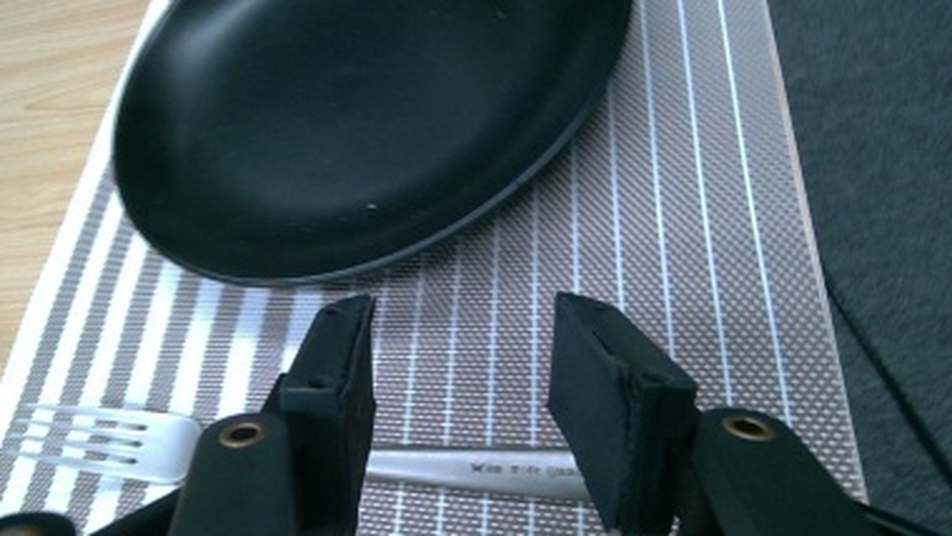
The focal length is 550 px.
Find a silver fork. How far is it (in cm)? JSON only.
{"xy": [139, 444], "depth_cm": 19.6}
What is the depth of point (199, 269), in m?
0.184
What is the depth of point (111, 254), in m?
0.242
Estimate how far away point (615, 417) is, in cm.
7.6
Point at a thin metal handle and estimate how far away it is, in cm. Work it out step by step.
Position in the image: (529, 472)
Endpoints: (477, 450), (477, 490)
Size in pixels = 490 - 450 = 40 px
Actual size ≈ 1.1 cm
Distance from the camera = focal length · actual size / size in pixels = 550 · 1.1 / 40 = 15.1 cm
